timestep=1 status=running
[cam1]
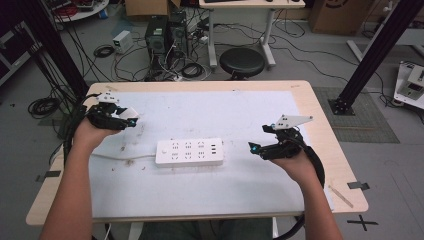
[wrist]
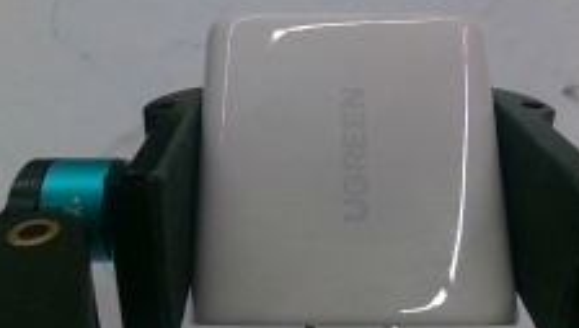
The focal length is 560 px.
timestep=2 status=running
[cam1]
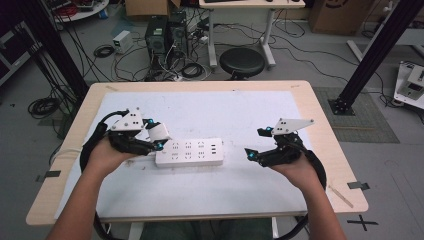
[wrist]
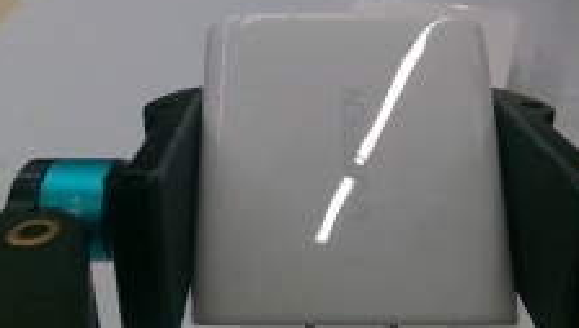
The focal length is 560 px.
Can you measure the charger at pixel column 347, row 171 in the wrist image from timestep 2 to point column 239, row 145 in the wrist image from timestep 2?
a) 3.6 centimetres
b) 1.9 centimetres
b) 1.9 centimetres
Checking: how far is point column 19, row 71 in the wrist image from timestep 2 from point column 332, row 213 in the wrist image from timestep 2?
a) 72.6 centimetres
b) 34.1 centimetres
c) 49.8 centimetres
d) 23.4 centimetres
b) 34.1 centimetres
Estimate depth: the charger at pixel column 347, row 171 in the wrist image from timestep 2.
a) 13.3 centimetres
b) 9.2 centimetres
b) 9.2 centimetres
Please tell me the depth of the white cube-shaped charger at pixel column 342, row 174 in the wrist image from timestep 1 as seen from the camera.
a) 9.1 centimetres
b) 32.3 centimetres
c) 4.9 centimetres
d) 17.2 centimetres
a) 9.1 centimetres
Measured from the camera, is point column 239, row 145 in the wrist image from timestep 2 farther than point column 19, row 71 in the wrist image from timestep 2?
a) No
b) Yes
a) No
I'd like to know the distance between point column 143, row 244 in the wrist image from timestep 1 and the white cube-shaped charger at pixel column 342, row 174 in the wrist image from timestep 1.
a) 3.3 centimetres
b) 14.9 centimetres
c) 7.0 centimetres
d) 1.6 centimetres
a) 3.3 centimetres
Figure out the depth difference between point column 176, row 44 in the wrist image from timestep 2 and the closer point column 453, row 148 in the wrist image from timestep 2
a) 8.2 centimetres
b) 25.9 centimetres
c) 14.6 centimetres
b) 25.9 centimetres
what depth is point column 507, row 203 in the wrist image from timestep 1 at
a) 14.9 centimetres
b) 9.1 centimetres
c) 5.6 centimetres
b) 9.1 centimetres
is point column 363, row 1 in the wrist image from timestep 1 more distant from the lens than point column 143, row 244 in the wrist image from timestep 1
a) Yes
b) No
a) Yes
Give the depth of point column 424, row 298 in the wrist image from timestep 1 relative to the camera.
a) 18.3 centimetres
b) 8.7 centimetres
b) 8.7 centimetres
